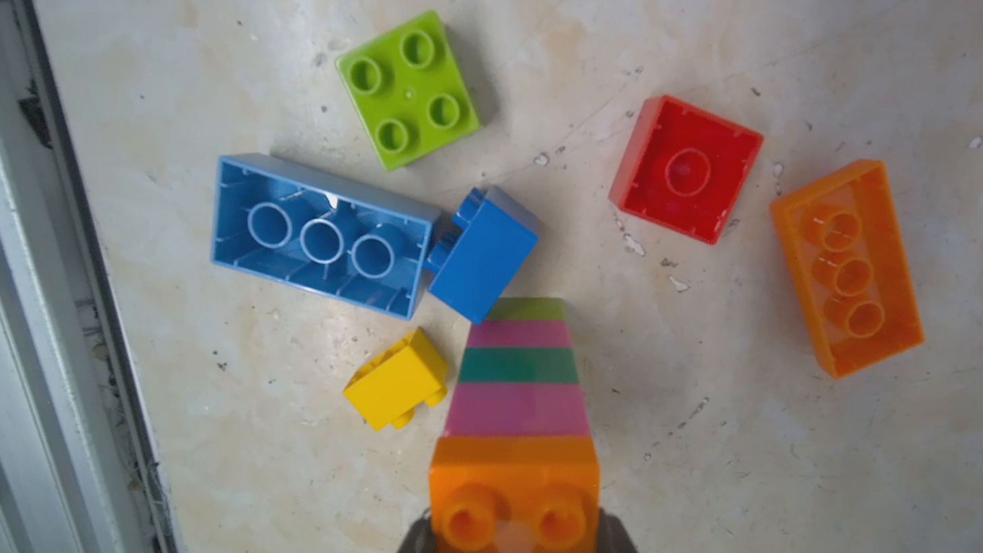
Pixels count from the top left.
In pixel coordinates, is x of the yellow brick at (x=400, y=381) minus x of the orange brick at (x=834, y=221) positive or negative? Negative
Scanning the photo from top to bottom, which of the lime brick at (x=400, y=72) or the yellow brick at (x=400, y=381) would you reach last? The yellow brick
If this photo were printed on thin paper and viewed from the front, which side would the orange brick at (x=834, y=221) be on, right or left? Right
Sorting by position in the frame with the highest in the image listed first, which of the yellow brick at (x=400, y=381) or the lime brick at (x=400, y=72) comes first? The lime brick
